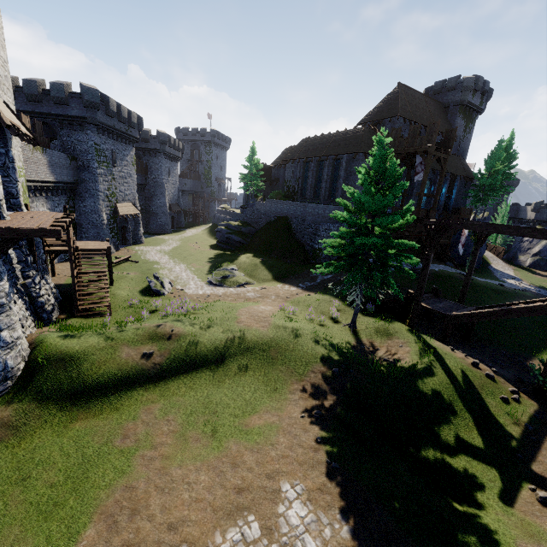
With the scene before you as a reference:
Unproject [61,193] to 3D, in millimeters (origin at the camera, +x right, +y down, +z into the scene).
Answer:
(-20520, -7752, 26531)

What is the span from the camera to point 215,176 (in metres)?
76.2

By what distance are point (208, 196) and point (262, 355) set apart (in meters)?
64.7

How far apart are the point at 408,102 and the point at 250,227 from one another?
2864 centimetres

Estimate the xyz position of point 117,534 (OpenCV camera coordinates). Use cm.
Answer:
(-369, 617, 646)

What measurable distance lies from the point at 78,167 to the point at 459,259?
174ft

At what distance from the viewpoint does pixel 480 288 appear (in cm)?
2803

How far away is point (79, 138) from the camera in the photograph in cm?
2859

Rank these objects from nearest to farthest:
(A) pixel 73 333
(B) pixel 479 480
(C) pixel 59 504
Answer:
1. (C) pixel 59 504
2. (B) pixel 479 480
3. (A) pixel 73 333

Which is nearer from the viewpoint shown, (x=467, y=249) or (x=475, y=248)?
(x=475, y=248)

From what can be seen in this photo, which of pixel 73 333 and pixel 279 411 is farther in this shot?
pixel 73 333

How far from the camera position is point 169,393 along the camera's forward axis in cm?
1135

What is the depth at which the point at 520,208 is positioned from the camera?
198ft

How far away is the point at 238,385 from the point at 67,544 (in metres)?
6.85

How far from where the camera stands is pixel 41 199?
23.0 metres

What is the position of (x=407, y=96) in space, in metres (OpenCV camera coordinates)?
(19.04, -25.25, 38.94)

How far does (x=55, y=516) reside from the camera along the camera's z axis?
22.5ft

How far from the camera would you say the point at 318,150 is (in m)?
36.8

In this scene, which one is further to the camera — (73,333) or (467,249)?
(467,249)

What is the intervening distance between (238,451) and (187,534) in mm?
2631

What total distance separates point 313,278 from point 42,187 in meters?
24.4

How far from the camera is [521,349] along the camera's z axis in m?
18.2

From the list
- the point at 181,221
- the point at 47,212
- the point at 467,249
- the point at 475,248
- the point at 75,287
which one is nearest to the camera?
the point at 47,212
